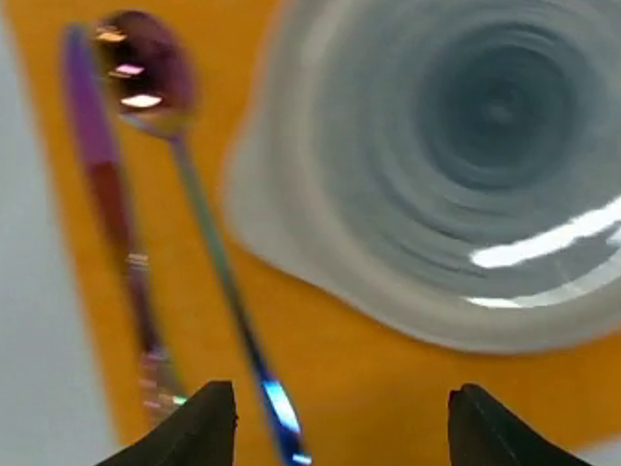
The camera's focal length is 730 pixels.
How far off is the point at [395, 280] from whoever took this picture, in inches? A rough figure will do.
11 inches
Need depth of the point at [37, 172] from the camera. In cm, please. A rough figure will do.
35 centimeters
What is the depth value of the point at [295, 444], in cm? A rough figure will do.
29 centimeters
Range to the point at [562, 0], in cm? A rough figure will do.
27 centimeters
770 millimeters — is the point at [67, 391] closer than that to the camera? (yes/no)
yes
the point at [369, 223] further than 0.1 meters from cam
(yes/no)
yes
